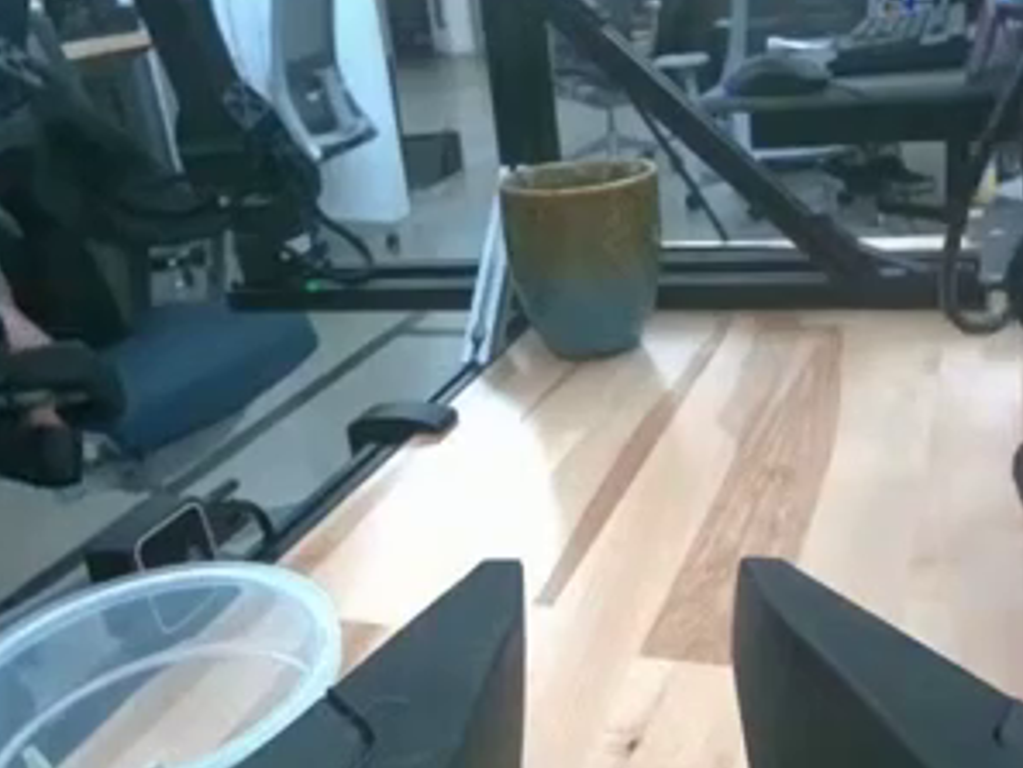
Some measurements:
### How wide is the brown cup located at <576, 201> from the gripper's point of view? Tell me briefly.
Looks like 9.0 centimetres.

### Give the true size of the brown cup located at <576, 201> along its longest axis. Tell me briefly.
Around 13.0 centimetres, longest side.

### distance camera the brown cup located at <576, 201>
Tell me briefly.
66.6 centimetres or so.

